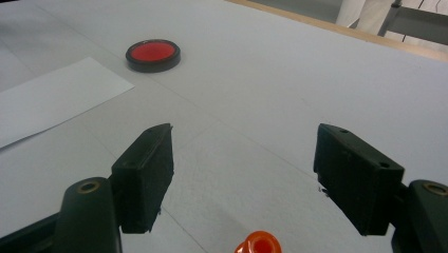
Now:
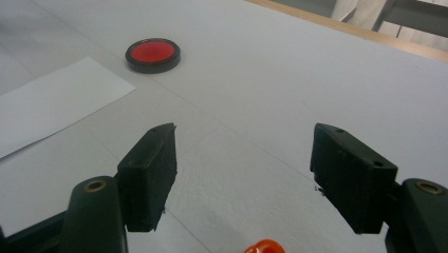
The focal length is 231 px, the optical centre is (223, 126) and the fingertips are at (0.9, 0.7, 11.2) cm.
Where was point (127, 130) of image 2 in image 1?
[123, 126]
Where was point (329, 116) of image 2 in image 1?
[330, 115]
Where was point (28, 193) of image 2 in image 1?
[18, 186]
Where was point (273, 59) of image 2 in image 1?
[273, 59]
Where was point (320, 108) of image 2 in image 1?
[321, 106]
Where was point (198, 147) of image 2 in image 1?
[194, 142]
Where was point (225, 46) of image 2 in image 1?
[226, 48]
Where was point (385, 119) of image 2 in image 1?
[388, 118]
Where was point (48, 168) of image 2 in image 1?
[41, 161]
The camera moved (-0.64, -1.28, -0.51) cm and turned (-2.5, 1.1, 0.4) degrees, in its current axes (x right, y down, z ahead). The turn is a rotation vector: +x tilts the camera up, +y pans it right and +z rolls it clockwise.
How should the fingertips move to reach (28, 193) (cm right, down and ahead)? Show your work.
Same point in image 1: (18, 186)
Lens distortion: small
Corrected for the turn = (18, 186) rotated by (2.5, -1.1, -0.4) degrees = (13, 178)
Parallax in x = 13 - 28 = -15 px
Pixels from centre = 13 - 223 = -210 px
Depth = (focal length · move right - pixels from centre · move ahead) / parallax = (231 · (-0.64) - (-210) · (-0.51)) / (-15) = (-147.84 - 107.1) / (-15) = -254.94 / (-15) = 17.0 cm
Right of the camera ≈ -14.6 cm
Down from the camera ≈ 5.0 cm
Offset = (right, down, depth) - fingertips = (-14.6, 5.0, 17.0) - (0.9, 0.7, 11.2) = (-15.5, 4.3, 5.8) cm
Between the fingers? no
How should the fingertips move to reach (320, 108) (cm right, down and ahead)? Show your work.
Same point in image 1: (321, 106)
Lens distortion: small
Corrected for the turn = (321, 106) rotated by (2.5, -1.1, -0.4) degrees = (316, 95)
Parallax in y = 95 - 108 = -13 px
Pixels from centre = 95 - 126 = -31 px
Depth = (focal length · move down - pixels from centre · move ahead) / parallax = (231 · (-1.28) - (-31) · (-0.51)) / (-13) = (-295.68 - 15.81) / (-13) = -311.49 / (-13) = 24.0 cm
Right of the camera = (x - centre x) · depth / focal length = (320 - 223) · 24.0 / 231 = 10.1 cm
Down from the camera = (y - centre y) · depth / focal length = (108 - 126) · 24.0 / 231 = -1.9 cm
Offset = (right, down, depth) - fingertips = (10.1, -1.9, 24.0) - (0.9, 0.7, 11.2) = (9.2, -2.6, 12.8) cm
Between the fingers? no
